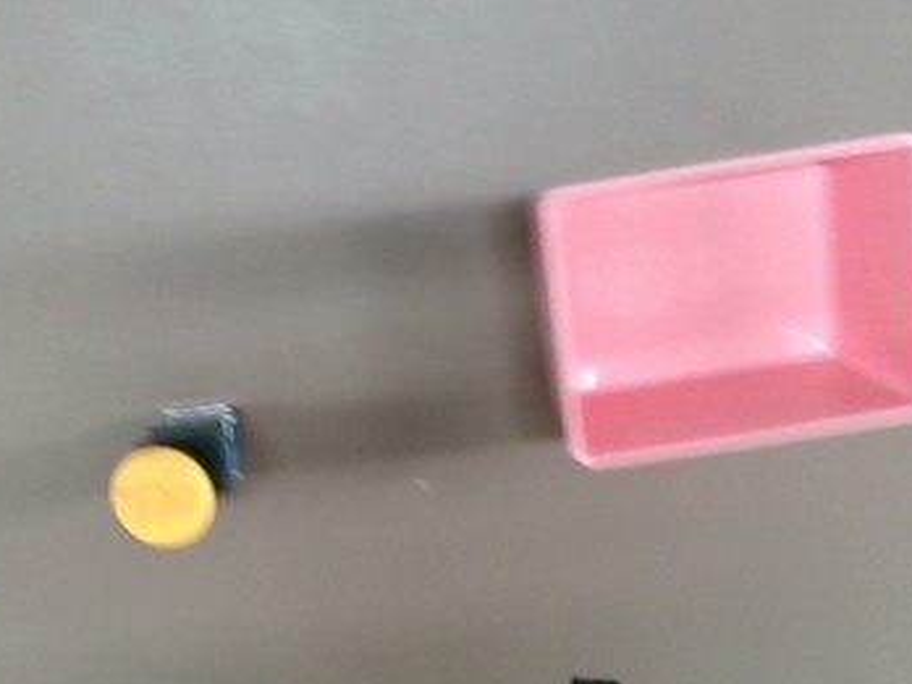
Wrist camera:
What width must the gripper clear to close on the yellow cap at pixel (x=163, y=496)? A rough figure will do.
4 centimeters

